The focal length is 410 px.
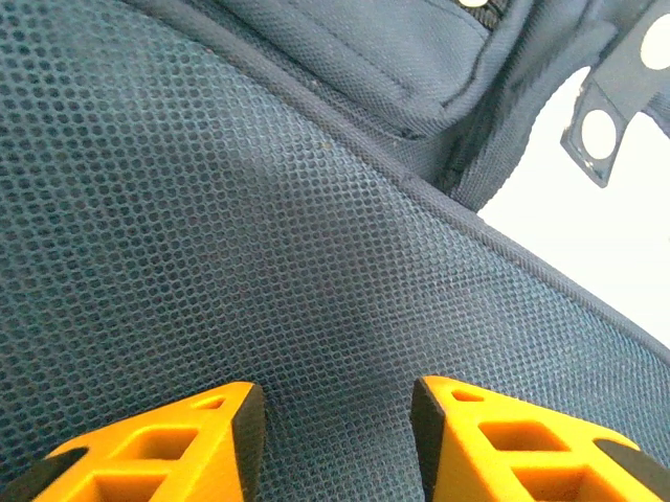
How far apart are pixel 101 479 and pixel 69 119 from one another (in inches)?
2.66

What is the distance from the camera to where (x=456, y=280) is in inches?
4.77

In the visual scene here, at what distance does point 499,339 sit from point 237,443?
0.293 ft

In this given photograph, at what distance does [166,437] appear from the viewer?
0.07 metres

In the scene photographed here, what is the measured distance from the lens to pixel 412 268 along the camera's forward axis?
0.12m

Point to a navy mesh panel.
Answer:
(262,230)

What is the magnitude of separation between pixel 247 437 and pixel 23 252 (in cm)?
5.8

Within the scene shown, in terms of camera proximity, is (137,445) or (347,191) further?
(347,191)

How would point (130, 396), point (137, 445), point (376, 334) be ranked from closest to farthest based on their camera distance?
point (137, 445), point (130, 396), point (376, 334)

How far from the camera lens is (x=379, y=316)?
0.371 ft

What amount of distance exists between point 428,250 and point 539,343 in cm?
5.4

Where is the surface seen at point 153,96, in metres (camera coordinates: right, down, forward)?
(-0.040, -0.034, 0.091)

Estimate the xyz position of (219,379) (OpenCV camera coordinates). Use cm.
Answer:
(-2.7, 3.2, 9.8)

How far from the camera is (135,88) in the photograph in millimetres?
89

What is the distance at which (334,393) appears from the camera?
0.361 feet

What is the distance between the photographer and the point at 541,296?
134mm

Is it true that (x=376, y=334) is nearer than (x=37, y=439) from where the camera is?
No

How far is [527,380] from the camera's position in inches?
5.14
